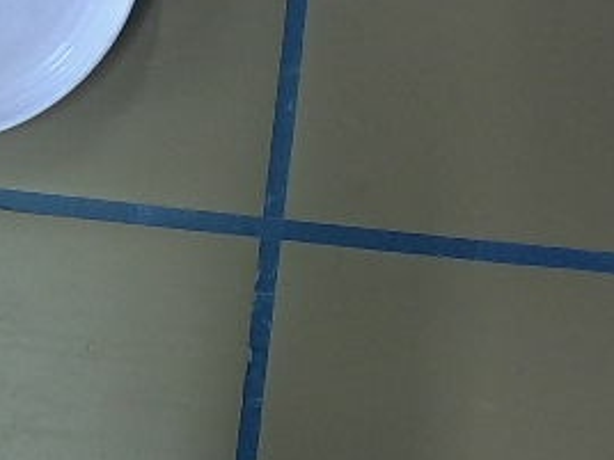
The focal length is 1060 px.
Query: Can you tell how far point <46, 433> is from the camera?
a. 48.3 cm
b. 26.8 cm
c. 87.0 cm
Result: a
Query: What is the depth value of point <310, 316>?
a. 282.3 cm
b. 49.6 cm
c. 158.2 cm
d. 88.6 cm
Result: b
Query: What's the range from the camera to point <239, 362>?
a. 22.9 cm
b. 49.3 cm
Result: b
